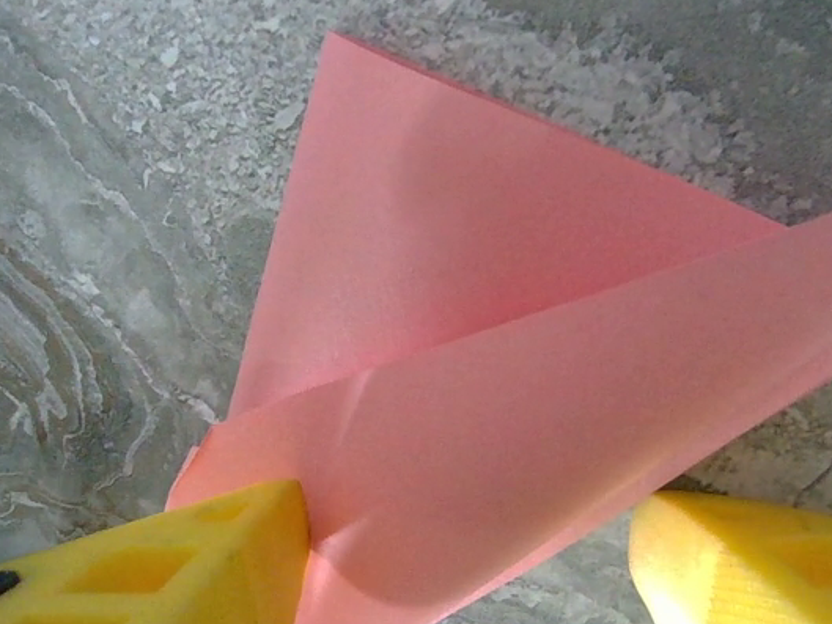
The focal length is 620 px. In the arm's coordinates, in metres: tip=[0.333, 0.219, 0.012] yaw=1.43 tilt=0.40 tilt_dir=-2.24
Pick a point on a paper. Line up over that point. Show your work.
Paper: pixel (494, 370)
Spot straight below the gripper: (487, 506)
Error right in the picture ≈ 0.004 m
Error up in the picture ≈ 0.025 m
Picture right, in the arm's axes = (cos(yaw), sin(yaw)) = (cos(1.43), sin(1.43)) = (0.140, 0.990)
Picture up, in the arm's axes = (-sin(yaw), cos(yaw)) = (-0.990, 0.140)
Move = error right × picture right + error up × picture up = 0.004 × (0.140, 0.990) + 0.025 × (-0.990, 0.140) = (-0.024, 0.007) m
Goal = tip + move = (0.333, 0.219) + (-0.024, 0.007) = (0.309, 0.226) m
Length of the move = √((-0.024)² + 0.007²) = 0.025 m
Lined up already (within 0.02 m)? 0.025 ≥ 0.02, so no
